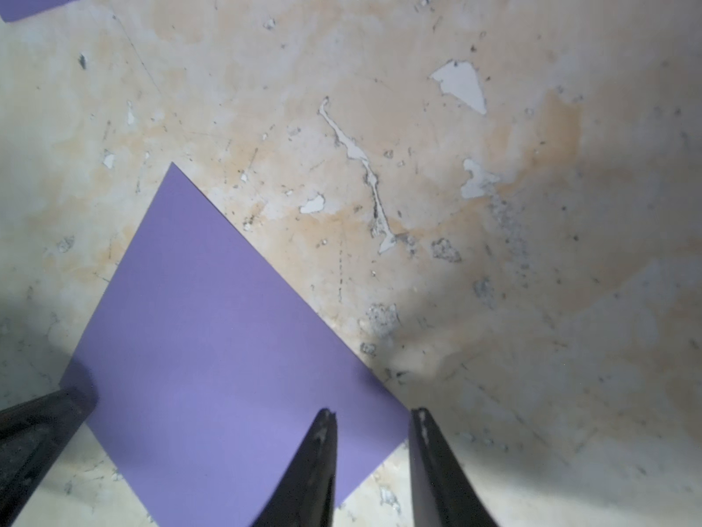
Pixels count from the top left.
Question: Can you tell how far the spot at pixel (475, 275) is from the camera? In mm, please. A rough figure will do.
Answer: 97

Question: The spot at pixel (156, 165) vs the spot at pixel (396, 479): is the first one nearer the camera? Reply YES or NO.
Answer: NO

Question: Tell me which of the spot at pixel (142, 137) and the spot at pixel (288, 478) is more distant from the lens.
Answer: spot at pixel (142, 137)

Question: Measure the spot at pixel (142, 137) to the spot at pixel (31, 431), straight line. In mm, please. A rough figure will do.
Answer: 133

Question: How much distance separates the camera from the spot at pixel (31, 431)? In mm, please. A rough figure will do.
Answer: 141

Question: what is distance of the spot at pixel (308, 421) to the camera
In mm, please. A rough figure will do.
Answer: 124

